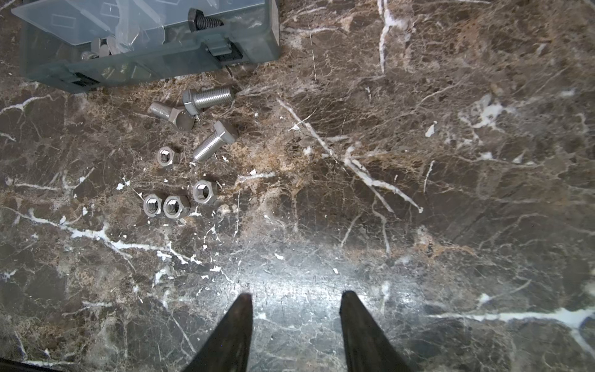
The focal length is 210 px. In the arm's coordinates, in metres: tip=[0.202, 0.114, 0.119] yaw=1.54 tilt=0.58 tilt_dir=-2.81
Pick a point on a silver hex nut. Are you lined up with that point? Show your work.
Silver hex nut: pixel (205, 194)
Spot straight below the gripper: (323, 249)
Gap right in the image ≈ -0.131 m
Gap up in the image ≈ 0.050 m
Image right, in the arm's axes = (cos(yaw), sin(yaw)) = (cos(1.54), sin(1.54)) = (0.031, 1.000)
Image up, in the arm's axes = (-sin(yaw), cos(yaw)) = (-1.000, 0.031)
Move = gap right × image right + gap up × image up = -0.131 × (0.031, 1.000) + 0.050 × (-1.000, 0.031) = (-0.054, -0.129) m
Goal = tip + move = (0.202, 0.114) + (-0.054, -0.129) = (0.148, -0.015) m
Distance to move = √((-0.054)² + (-0.129)²) = 0.140 m
Lined up (within 0.02 m)? 0.140 ≥ 0.02, so no
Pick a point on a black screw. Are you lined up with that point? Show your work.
Black screw: pixel (199, 22)
Spot straight below the gripper: (323, 249)
Gap right in the image ≈ -0.128 m
Gap up in the image ≈ 0.220 m
Image right, in the arm's axes = (cos(yaw), sin(yaw)) = (cos(1.54), sin(1.54)) = (0.031, 1.000)
Image up, in the arm's axes = (-sin(yaw), cos(yaw)) = (-1.000, 0.031)
Move = gap right × image right + gap up × image up = -0.128 × (0.031, 1.000) + 0.220 × (-1.000, 0.031) = (-0.224, -0.121) m
Goal = tip + move = (0.202, 0.114) + (-0.224, -0.121) = (-0.022, -0.007) m
Distance to move = √((-0.224)² + (-0.121)²) = 0.255 m
Lined up (within 0.02 m)? 0.255 ≥ 0.02, so no
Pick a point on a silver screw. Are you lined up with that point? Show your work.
Silver screw: pixel (224, 136)
Spot straight below the gripper: (323, 249)
Gap right in the image ≈ -0.095 m
Gap up in the image ≈ 0.103 m
Image right, in the arm's axes = (cos(yaw), sin(yaw)) = (cos(1.54), sin(1.54)) = (0.031, 1.000)
Image up, in the arm's axes = (-sin(yaw), cos(yaw)) = (-1.000, 0.031)
Move = gap right × image right + gap up × image up = -0.095 × (0.031, 1.000) + 0.103 × (-1.000, 0.031) = (-0.106, -0.092) m
Goal = tip + move = (0.202, 0.114) + (-0.106, -0.092) = (0.096, 0.022) m
Distance to move = √((-0.106)² + (-0.092)²) = 0.140 m
Lined up (within 0.02 m)? 0.140 ≥ 0.02, so no
